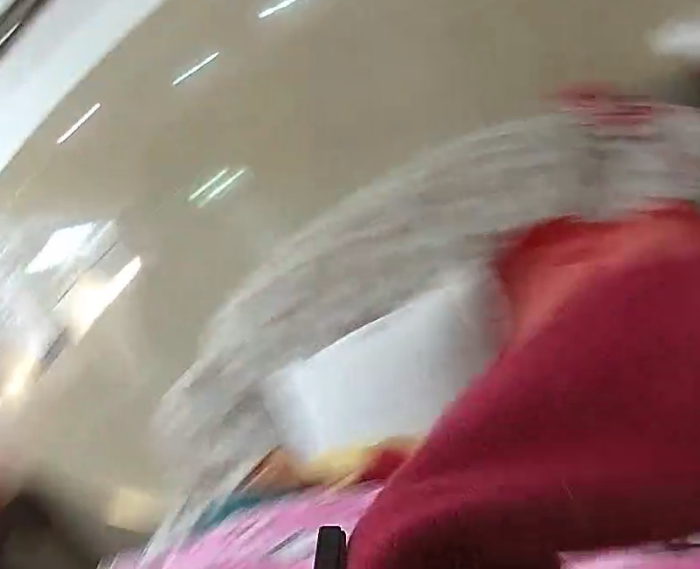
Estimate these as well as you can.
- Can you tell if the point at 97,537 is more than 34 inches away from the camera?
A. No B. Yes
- B
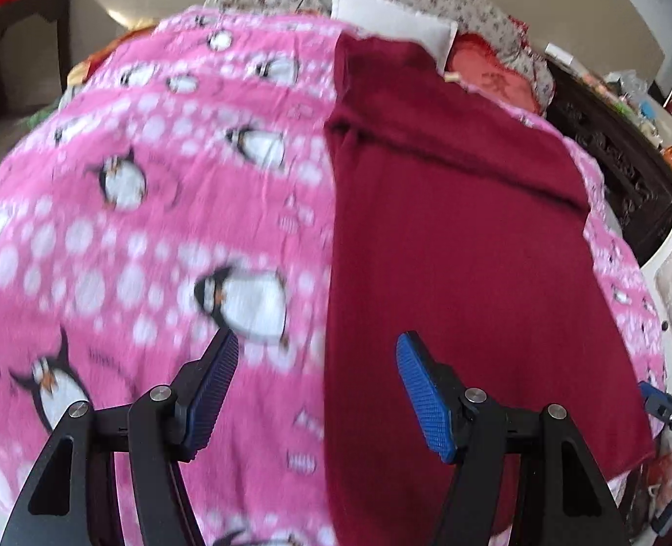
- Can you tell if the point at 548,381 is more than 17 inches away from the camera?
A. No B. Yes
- A
